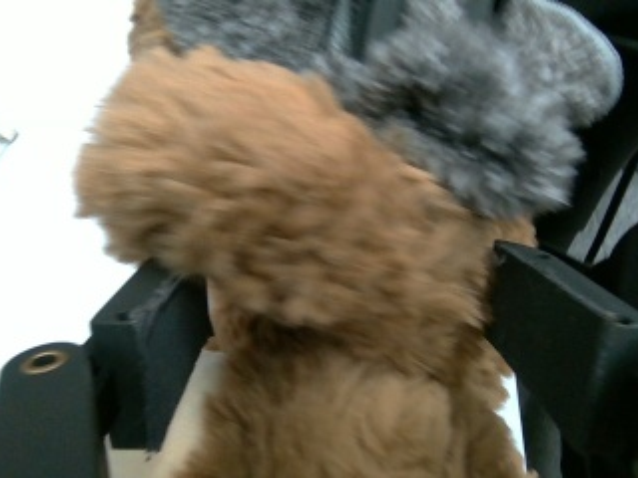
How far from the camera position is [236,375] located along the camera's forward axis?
0.10 metres

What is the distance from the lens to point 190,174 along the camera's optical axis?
0.260 feet

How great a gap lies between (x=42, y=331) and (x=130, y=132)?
0.18 metres

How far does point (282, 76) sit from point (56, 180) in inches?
9.17

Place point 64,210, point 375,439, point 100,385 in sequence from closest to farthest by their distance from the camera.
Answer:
point 100,385, point 375,439, point 64,210

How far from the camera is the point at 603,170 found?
41.4cm

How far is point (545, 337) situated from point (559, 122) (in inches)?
1.73

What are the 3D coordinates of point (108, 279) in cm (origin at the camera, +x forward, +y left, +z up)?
(22.9, 11.3, -2.2)

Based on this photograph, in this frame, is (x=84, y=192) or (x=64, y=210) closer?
(x=84, y=192)

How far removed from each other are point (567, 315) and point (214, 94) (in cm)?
7.6

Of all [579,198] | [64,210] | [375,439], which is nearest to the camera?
[375,439]

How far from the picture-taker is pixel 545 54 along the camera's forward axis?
0.13 m

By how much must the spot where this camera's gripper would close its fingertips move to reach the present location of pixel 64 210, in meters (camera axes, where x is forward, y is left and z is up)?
(0.137, 0.157, 0.025)

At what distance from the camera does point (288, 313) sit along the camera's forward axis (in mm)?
82

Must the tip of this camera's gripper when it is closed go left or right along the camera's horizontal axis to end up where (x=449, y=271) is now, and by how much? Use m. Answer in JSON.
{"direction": "right", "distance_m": 0.020}

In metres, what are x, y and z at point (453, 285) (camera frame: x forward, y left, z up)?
(0.091, -0.028, -0.010)

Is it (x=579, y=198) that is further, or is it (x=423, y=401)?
(x=579, y=198)

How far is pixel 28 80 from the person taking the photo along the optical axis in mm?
308

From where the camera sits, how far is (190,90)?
0.08m

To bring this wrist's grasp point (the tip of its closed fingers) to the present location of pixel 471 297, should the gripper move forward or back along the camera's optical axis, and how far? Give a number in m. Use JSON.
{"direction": "back", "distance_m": 0.020}

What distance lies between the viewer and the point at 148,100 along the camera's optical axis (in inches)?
3.29

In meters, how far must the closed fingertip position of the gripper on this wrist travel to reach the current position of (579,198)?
0.42

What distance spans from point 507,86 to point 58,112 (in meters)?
0.30

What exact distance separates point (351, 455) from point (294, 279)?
3.6 centimetres

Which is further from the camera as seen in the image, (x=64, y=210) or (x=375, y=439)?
(x=64, y=210)

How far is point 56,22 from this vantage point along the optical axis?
1.139 ft

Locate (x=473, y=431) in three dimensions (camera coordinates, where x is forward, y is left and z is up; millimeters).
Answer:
(95, -34, -42)
